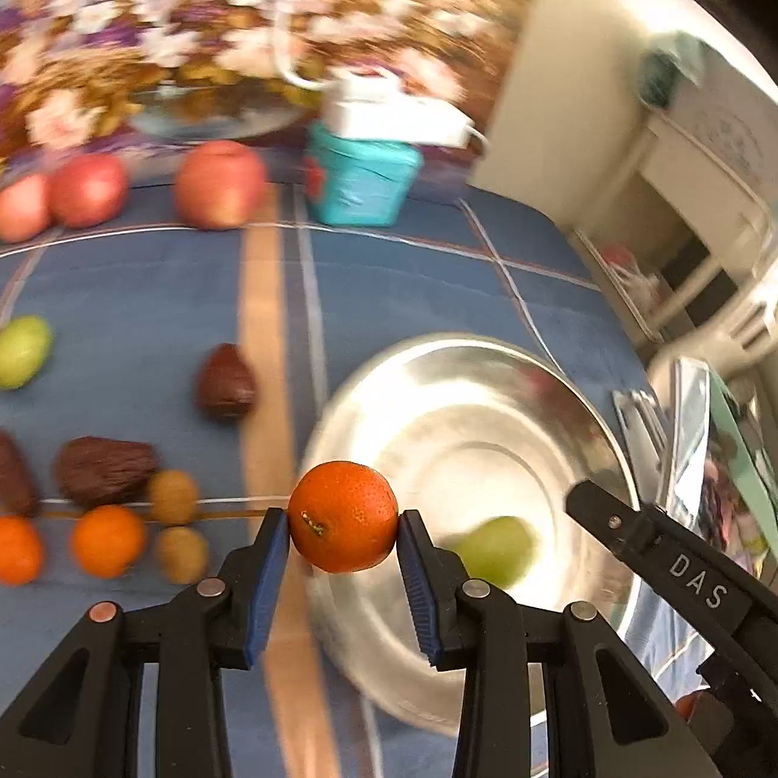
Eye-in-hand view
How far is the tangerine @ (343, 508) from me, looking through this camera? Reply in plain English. That's 112 mm.
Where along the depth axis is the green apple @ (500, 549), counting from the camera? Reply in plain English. That's 160 mm.
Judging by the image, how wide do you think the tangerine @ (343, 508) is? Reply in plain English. It's about 36 mm across.
